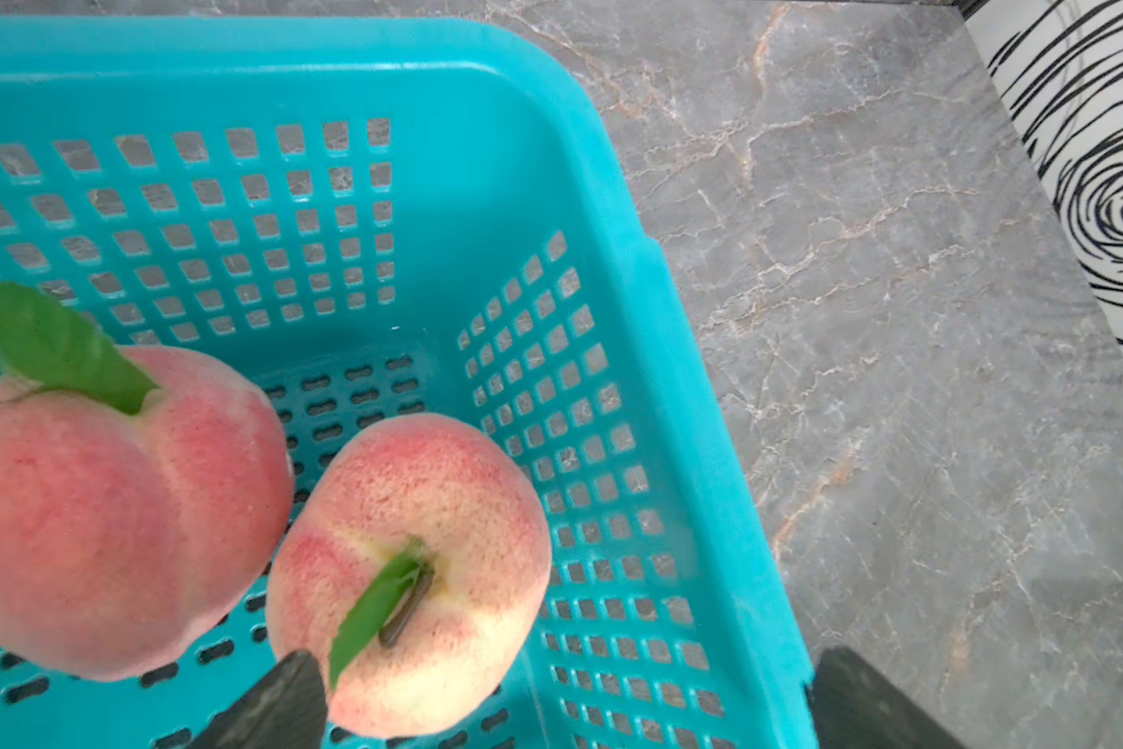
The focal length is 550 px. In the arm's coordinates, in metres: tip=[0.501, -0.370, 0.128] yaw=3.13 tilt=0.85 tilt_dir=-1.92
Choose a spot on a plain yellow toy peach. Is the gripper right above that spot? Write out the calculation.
Plain yellow toy peach: at (421, 482)
Where the gripper would land: (496, 636)
Error right in the image ≈ -0.022 m
Error up in the image ≈ 0.035 m
Image right, in the arm's axes = (cos(yaw), sin(yaw)) = (cos(3.13), sin(3.13)) = (-1.000, 0.012)
Image up, in the arm's axes = (-sin(yaw), cos(yaw)) = (-0.012, -1.000)
Move = error right · image right + error up · image up = -0.022 · (-1.000, 0.012) + 0.035 · (-0.012, -1.000) = (0.022, -0.035) m
Goal = tip + move = (0.501, -0.370) + (0.022, -0.035) = (0.523, -0.405) m
Length of the move = √(0.022² + (-0.035)²) = 0.041 m
Lined up (within 0.02 m)? 0.041 ≥ 0.02, so no
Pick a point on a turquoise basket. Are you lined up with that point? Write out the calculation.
Turquoise basket: at (330, 201)
Where the gripper would land: (496, 636)
Error right in the image ≈ -0.053 m
Error up in the image ≈ 0.106 m
Image right, in the arm's axes = (cos(yaw), sin(yaw)) = (cos(3.13), sin(3.13)) = (-1.000, 0.012)
Image up, in the arm's axes = (-sin(yaw), cos(yaw)) = (-0.012, -1.000)
Move = error right · image right + error up · image up = -0.053 · (-1.000, 0.012) + 0.106 · (-0.012, -1.000) = (0.052, -0.107) m
Goal = tip + move = (0.501, -0.370) + (0.052, -0.107) = (0.553, -0.477) m
Length of the move = √(0.052² + (-0.107)²) = 0.119 m
Lined up (within 0.02 m)? 0.119 ≥ 0.02, so no
